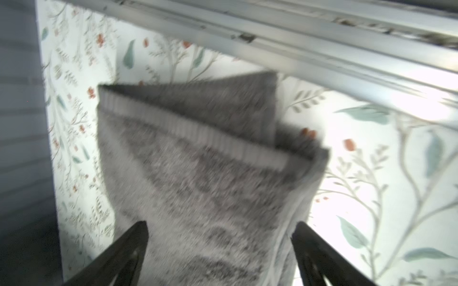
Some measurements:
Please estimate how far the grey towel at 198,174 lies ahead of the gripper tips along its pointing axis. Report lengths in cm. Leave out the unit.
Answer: 5.9
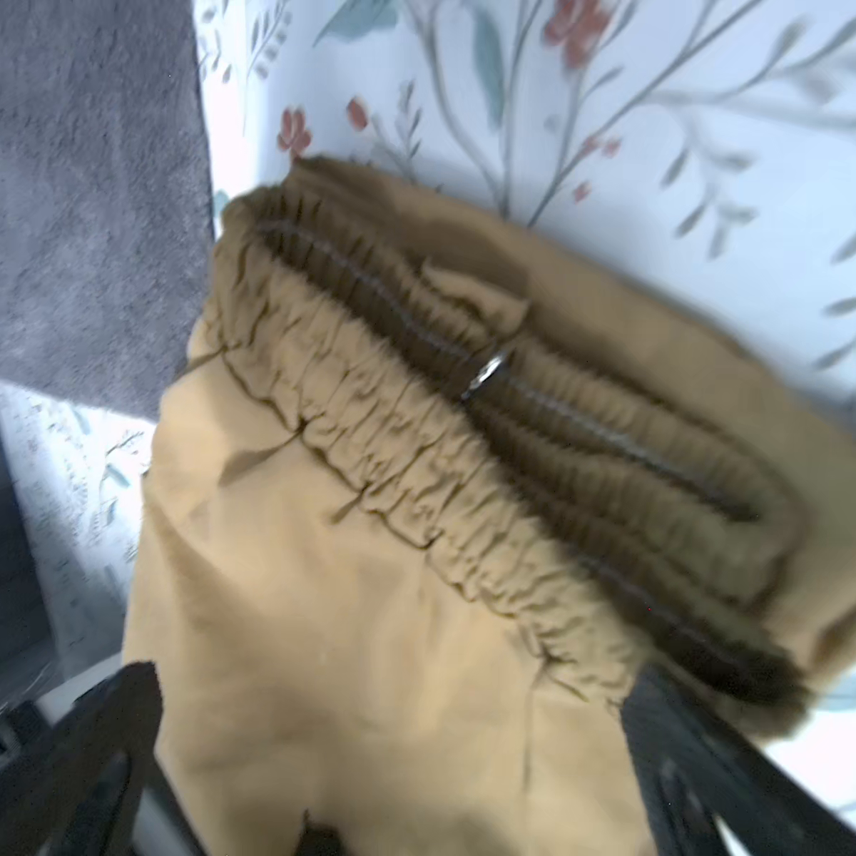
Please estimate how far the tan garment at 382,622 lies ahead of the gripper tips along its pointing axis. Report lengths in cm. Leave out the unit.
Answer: 5.3
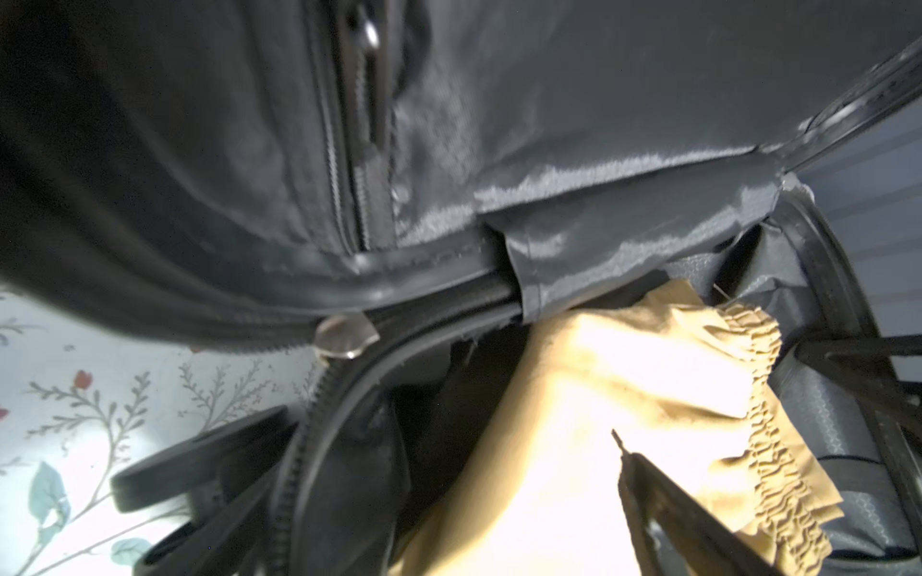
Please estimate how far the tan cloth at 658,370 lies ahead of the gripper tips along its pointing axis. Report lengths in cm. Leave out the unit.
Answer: 5.4
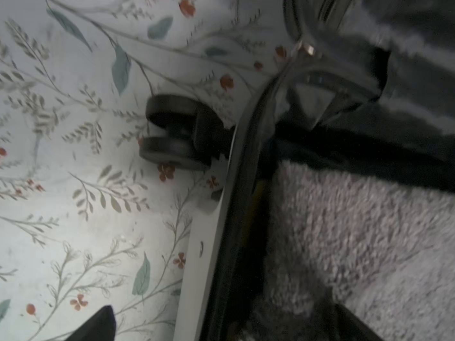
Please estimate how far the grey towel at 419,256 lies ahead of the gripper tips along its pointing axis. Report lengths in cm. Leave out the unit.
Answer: 2.7
